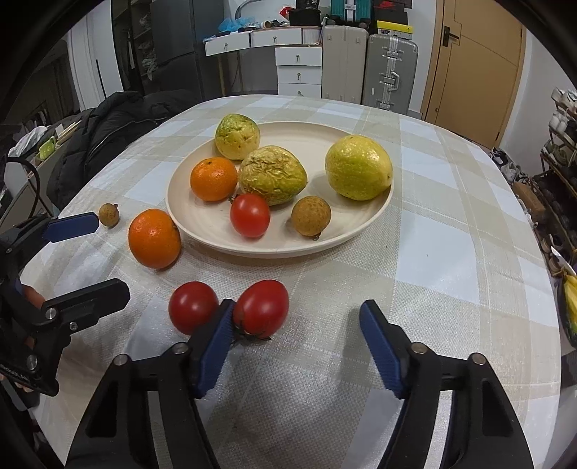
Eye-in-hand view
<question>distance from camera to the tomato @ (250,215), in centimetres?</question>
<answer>I'd estimate 14.4 cm.</answer>
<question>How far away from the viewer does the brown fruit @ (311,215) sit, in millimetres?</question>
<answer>Estimated at 145 mm.</answer>
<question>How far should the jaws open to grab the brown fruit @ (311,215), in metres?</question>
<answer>Approximately 0.026 m.</answer>
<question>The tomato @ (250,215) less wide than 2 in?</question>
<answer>Yes</answer>
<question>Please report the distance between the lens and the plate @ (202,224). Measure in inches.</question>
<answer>Its depth is about 6.5 in.</answer>
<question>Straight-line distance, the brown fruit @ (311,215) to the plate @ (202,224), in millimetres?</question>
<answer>Just about 88 mm.</answer>
